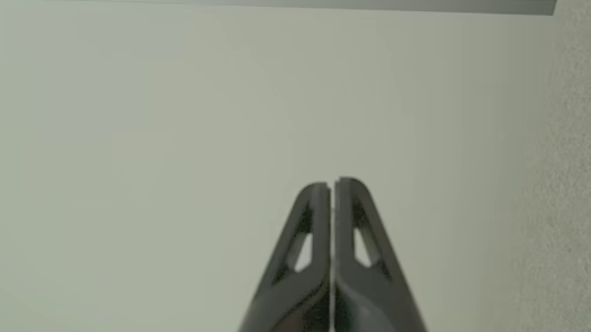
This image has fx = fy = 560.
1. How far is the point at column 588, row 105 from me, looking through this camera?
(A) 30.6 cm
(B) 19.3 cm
A
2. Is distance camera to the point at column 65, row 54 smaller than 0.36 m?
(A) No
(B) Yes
A
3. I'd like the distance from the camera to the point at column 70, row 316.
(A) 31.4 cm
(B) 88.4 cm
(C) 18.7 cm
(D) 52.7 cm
B
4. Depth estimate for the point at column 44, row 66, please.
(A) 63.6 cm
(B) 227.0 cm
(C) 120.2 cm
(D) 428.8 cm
A
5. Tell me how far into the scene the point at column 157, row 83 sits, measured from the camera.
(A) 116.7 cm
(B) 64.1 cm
B
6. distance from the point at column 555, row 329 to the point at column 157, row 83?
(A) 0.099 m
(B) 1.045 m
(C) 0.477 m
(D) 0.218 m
C
